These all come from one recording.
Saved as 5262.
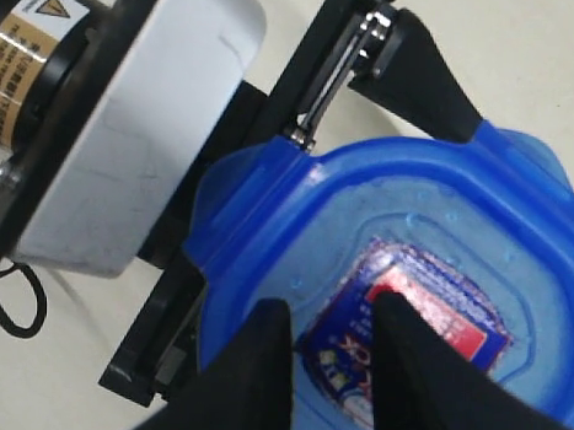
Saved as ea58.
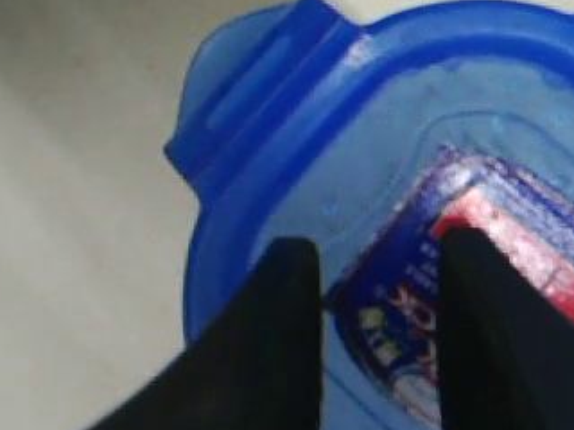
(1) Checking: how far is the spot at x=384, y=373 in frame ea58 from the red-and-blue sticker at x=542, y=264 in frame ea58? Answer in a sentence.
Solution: From the spot at x=384, y=373 in frame ea58 to the red-and-blue sticker at x=542, y=264 in frame ea58 it is 2.8 centimeters.
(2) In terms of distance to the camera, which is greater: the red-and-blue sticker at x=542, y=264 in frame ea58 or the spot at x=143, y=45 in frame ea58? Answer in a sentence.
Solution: Checking the red-and-blue sticker at x=542, y=264 in frame ea58 against the spot at x=143, y=45 in frame ea58, the farther from the camera turns out to be the spot at x=143, y=45 in frame ea58.
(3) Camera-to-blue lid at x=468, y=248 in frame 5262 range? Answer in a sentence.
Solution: Judging by eye, the blue lid at x=468, y=248 in frame 5262 is 12.9 centimeters from the camera.
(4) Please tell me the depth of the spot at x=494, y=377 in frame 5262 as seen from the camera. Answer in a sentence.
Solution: The scene depth at the spot at x=494, y=377 in frame 5262 is 12.8 centimeters.
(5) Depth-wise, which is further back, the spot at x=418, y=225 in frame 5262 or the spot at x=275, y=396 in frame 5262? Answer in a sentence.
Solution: Of the spot at x=418, y=225 in frame 5262 and the spot at x=275, y=396 in frame 5262, the one farther from the camera is the spot at x=418, y=225 in frame 5262.
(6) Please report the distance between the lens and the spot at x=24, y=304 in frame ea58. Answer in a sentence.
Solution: Measured from the camera, the spot at x=24, y=304 in frame ea58 is 30.7 centimeters away.
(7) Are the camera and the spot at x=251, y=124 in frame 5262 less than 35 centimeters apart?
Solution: Yes
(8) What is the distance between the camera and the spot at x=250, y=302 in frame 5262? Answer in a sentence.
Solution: Judging by eye, the spot at x=250, y=302 in frame 5262 is 12.7 centimeters from the camera.
